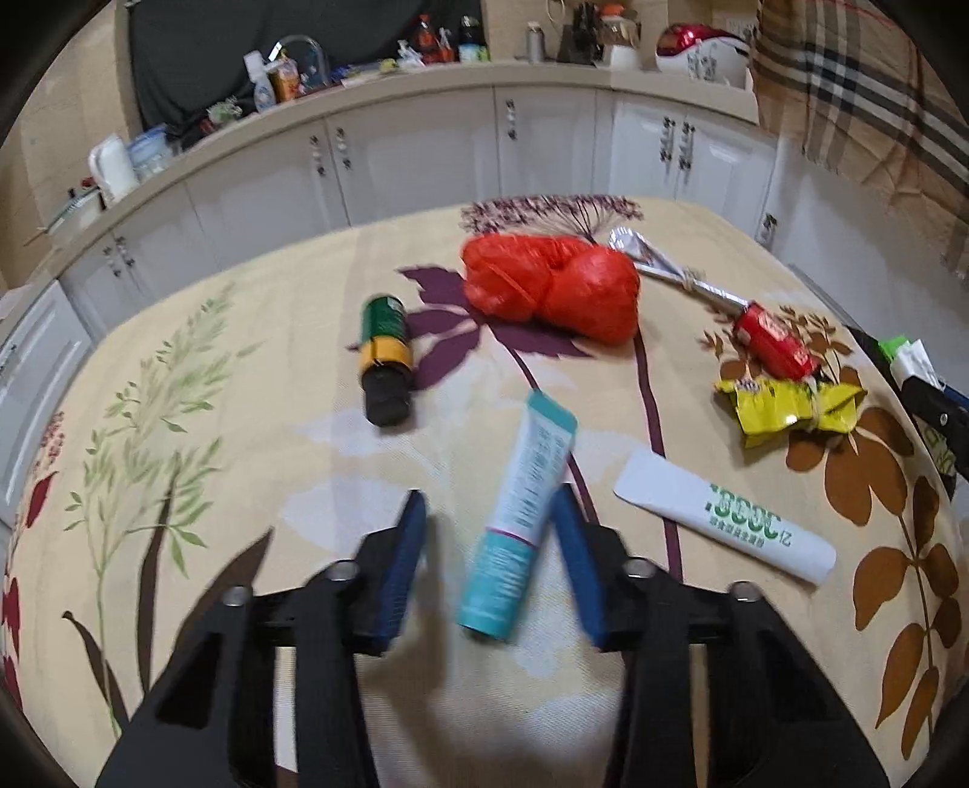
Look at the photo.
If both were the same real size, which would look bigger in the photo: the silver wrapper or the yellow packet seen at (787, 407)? the yellow packet
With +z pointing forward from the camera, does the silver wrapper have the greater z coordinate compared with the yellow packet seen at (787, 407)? yes
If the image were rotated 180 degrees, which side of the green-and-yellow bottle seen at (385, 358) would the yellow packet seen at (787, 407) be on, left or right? left
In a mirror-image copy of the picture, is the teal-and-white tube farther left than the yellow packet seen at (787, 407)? no
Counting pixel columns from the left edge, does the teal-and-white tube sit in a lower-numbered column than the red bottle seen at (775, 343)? yes
